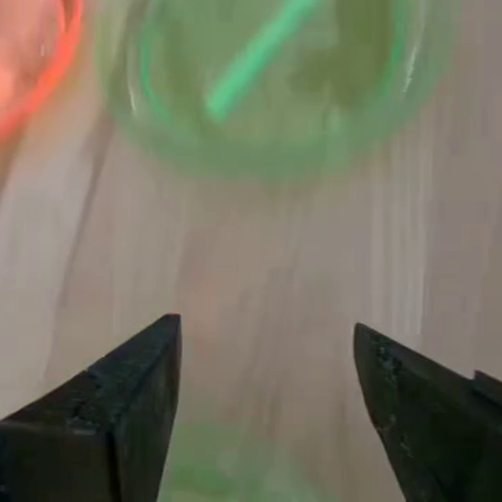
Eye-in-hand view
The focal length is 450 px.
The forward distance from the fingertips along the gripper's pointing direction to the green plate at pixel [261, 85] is 12 cm.
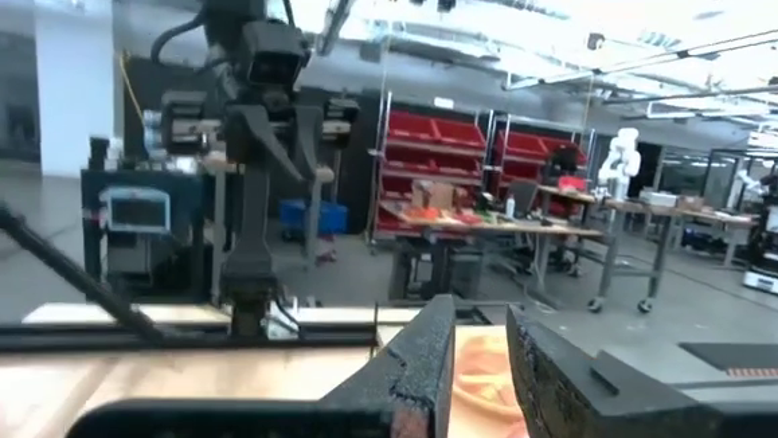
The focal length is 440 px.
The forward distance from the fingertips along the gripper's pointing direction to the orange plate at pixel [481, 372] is 27 cm.
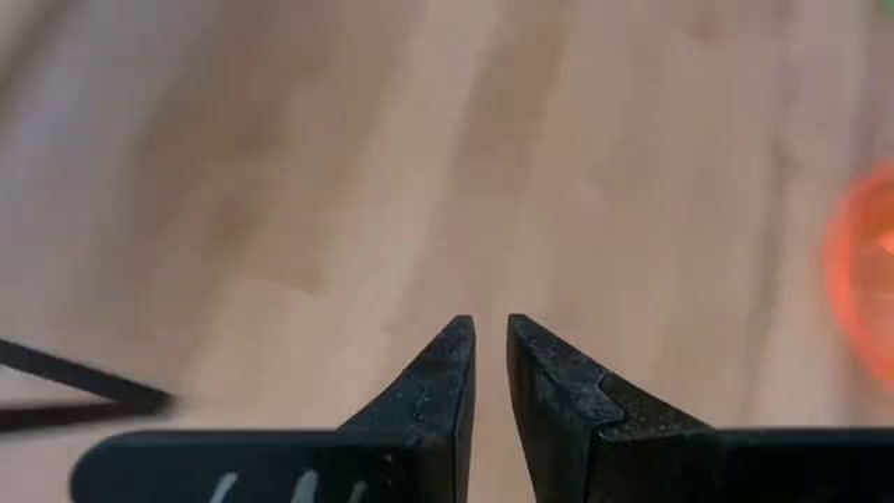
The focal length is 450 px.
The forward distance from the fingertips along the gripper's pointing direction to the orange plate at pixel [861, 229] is 15 cm.
